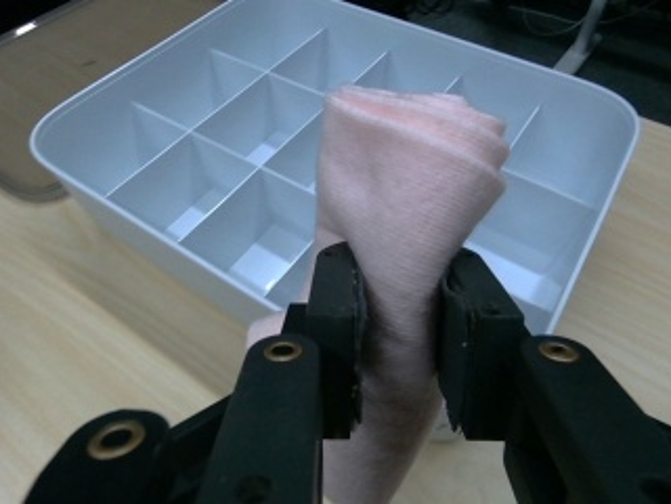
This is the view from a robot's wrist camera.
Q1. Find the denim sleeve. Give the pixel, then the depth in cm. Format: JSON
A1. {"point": null, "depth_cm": null}

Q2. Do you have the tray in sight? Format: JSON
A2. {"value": true}

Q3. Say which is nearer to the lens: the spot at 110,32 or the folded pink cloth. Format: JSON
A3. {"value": "folded pink cloth"}

